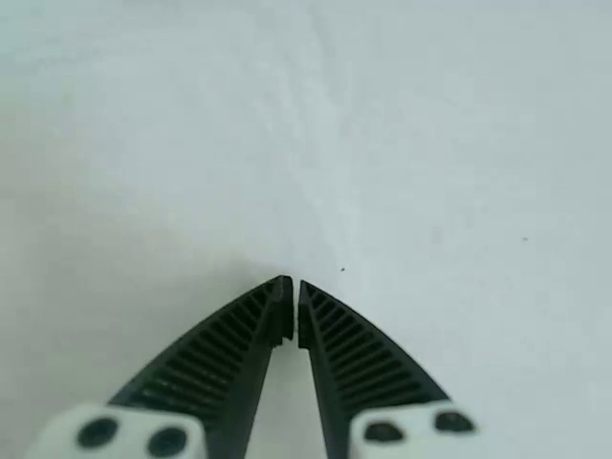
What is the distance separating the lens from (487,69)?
0.427ft

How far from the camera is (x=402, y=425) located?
74 mm

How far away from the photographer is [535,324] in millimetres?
133

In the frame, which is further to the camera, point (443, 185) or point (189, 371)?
point (443, 185)

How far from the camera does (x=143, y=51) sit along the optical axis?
4.94 inches

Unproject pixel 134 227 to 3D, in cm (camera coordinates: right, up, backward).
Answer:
(-5.3, 0.1, -12.7)

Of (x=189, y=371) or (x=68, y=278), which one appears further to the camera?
(x=68, y=278)

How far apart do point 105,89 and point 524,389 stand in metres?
0.155

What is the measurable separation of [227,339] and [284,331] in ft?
0.081

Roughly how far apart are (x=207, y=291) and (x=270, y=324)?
2.7cm

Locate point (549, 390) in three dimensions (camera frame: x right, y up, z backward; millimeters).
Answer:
(73, -50, -134)

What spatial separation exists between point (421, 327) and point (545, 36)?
3.77 inches

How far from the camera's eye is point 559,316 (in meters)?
0.134

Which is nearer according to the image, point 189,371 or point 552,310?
point 189,371

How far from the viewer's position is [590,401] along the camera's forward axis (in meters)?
0.135

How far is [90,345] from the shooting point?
127mm

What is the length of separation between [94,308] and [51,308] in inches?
0.49

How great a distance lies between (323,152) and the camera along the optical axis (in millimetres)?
129

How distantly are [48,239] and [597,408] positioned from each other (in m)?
0.175

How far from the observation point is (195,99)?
0.415 ft

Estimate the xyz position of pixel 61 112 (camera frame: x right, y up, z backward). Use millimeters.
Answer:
(-73, 34, -125)
